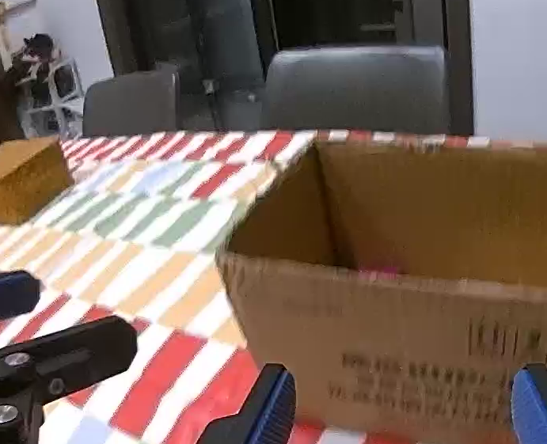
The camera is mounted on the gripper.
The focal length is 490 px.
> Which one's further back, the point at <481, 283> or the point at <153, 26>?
The point at <153, 26>
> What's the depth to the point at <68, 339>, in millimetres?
133mm
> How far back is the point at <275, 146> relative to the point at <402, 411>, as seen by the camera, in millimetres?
517mm
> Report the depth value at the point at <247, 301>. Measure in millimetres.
268mm
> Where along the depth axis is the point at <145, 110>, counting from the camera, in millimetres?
1047mm
